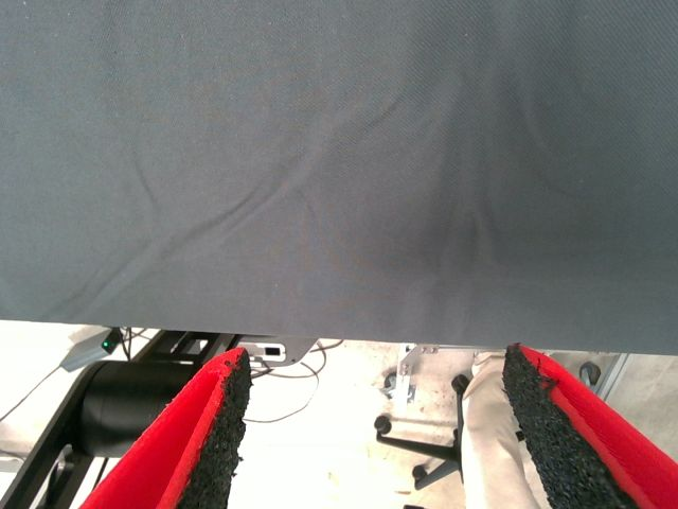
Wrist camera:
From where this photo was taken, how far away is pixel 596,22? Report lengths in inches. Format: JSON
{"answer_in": 6.0}

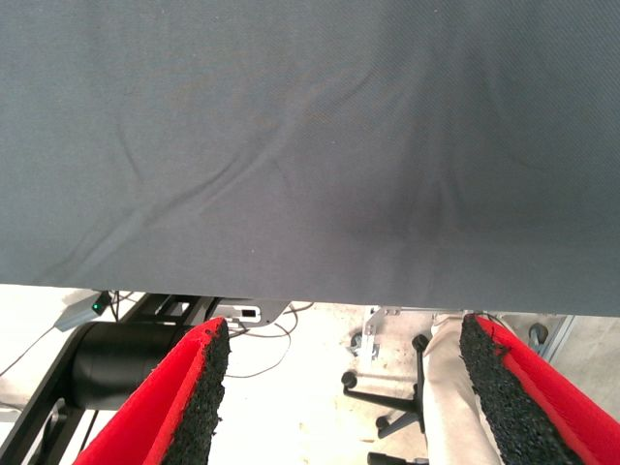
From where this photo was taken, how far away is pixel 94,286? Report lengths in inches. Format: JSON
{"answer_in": 9.3}

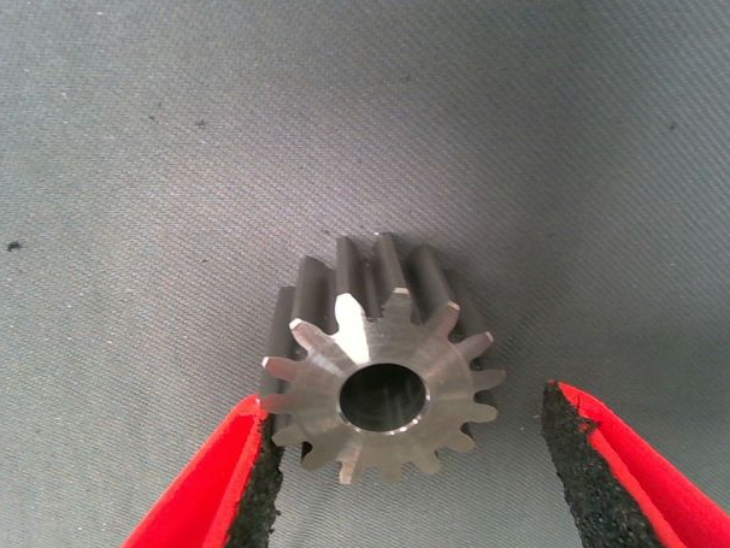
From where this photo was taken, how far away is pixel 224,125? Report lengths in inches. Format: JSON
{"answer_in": 3.3}

